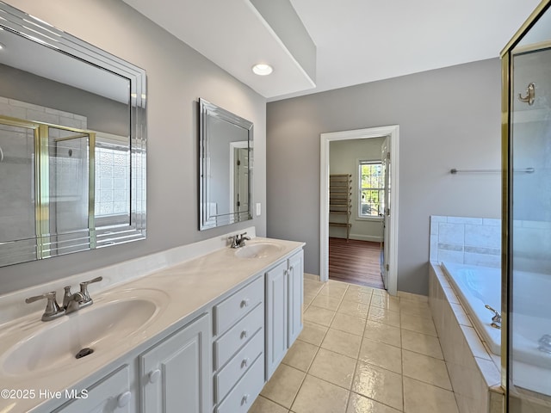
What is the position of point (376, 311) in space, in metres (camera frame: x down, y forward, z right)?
(1.14, 2.50, 1.10)

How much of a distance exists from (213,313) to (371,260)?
152 inches

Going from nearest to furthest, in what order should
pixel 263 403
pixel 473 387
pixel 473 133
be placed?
pixel 473 387 → pixel 263 403 → pixel 473 133

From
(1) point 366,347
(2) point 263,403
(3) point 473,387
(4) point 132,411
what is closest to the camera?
(4) point 132,411

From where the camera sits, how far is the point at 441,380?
1.61m

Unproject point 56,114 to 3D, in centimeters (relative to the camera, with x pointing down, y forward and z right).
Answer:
(-39, 97, -92)

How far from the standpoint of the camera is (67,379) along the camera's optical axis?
58cm

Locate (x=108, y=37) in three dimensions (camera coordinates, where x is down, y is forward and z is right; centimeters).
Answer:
(-84, 115, -83)

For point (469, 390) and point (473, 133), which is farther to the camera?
point (473, 133)

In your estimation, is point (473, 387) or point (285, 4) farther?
point (285, 4)

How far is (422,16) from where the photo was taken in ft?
5.84

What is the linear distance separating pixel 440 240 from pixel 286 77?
238cm

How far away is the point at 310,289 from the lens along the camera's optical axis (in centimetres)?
301

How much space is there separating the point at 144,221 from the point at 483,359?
1.95 metres

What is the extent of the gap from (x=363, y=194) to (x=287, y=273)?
4.73 meters

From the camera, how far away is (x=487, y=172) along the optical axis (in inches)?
94.0

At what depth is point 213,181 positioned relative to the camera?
180cm

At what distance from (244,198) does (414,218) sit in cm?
198

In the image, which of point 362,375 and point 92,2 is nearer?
point 92,2

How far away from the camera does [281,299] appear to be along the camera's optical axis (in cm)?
163

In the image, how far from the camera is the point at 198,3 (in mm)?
1213

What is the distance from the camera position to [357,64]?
8.00 feet

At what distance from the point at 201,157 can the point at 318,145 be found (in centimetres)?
191
